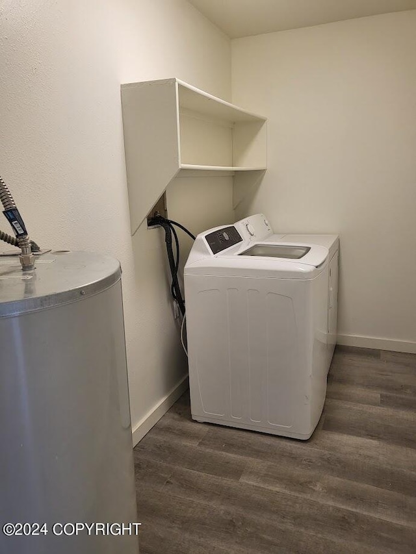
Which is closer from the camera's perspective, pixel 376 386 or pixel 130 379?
pixel 130 379

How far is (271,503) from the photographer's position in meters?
1.76

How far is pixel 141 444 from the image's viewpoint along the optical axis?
2.18 m

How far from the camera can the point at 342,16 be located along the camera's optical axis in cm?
279

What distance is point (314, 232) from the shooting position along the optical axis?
3.21 metres

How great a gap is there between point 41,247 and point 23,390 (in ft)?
2.65

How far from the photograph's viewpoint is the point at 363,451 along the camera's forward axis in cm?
207

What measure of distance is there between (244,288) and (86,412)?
129 centimetres

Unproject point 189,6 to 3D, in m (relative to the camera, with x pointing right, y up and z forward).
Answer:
(-0.11, 1.56, 2.51)

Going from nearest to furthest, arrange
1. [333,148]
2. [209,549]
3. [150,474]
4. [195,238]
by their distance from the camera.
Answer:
[209,549], [150,474], [195,238], [333,148]

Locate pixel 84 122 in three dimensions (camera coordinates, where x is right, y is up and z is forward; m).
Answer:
(-0.48, 0.60, 1.70)

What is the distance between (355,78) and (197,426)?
2.44 m

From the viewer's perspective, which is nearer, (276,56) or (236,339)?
(236,339)

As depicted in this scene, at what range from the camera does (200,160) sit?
2775mm

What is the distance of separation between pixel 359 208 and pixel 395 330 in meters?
0.92

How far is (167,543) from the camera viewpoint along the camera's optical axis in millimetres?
1593

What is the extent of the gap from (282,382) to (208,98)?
1463 mm

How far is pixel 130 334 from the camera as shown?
2117 millimetres

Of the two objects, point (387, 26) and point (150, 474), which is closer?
point (150, 474)

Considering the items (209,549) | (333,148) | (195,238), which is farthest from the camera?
(333,148)

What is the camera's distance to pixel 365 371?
2.87 metres

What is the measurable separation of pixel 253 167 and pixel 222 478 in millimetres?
2081

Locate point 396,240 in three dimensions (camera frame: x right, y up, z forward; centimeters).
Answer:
(131, 25, 303)
